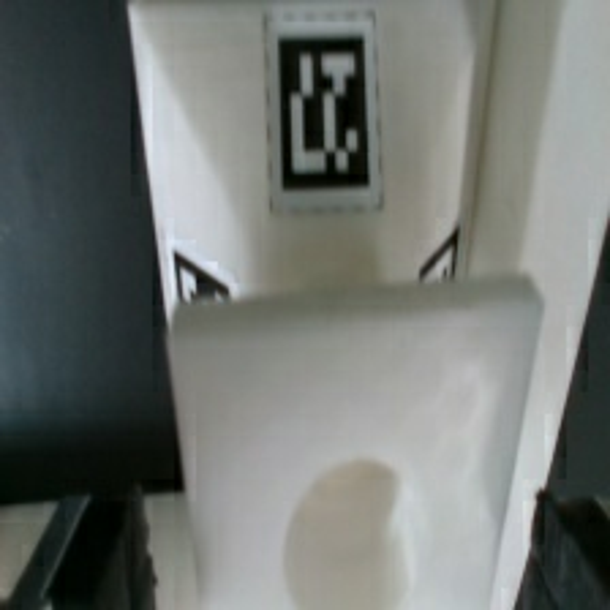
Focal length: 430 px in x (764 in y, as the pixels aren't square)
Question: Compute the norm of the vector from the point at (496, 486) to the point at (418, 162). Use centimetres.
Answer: roughly 4.5cm

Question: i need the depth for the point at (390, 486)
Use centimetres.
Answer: roughly 8.1cm

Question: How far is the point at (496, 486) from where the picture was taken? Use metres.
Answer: roughly 0.081m

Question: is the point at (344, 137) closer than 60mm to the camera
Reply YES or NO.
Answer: NO

